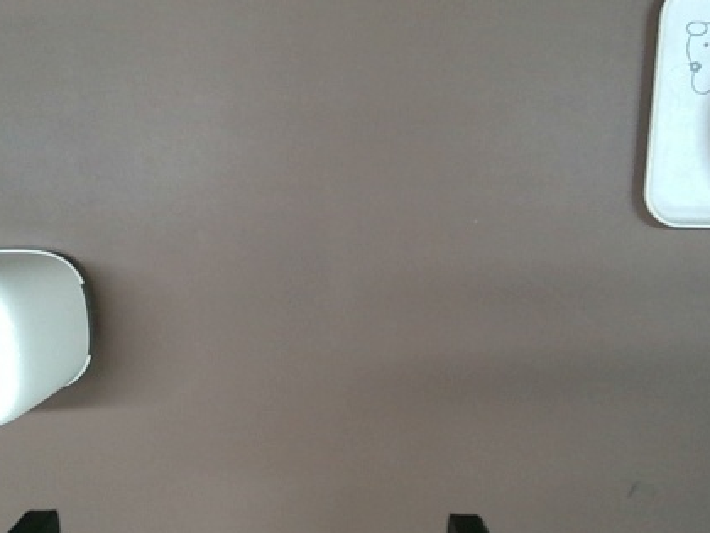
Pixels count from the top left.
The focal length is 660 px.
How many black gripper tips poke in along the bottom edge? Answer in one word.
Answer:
Two
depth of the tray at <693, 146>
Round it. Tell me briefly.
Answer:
Close to 64 centimetres.
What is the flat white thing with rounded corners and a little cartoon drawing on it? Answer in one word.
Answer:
Tray
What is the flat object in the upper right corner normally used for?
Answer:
Holding or carrying things
